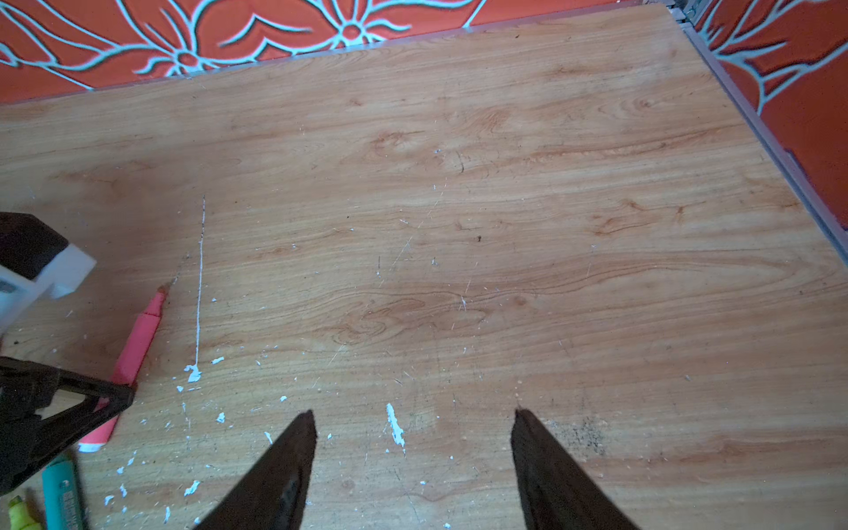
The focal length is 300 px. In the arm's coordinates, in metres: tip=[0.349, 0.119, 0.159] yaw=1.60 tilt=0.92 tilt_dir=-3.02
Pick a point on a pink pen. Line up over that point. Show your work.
Pink pen: at (128, 365)
Going straight down, the gripper lands at: (434, 414)
Error right in the picture ≈ -0.250 m
Error up in the picture ≈ 0.035 m
Picture right, in the arm's axes = (cos(yaw), sin(yaw)) = (cos(1.60), sin(1.60)) = (-0.029, 1.000)
Picture up, in the arm's axes = (-sin(yaw), cos(yaw)) = (-1.000, -0.029)
Move = error right · picture right + error up · picture up = -0.250 · (-0.029, 1.000) + 0.035 · (-1.000, -0.029) = (-0.028, -0.251) m
Goal = tip + move = (0.349, 0.119) + (-0.028, -0.251) = (0.321, -0.132) m
Length of the move = √((-0.028)² + (-0.251)²) = 0.253 m
Already lined up (within 0.02 m)? 0.253 ≥ 0.02, so no
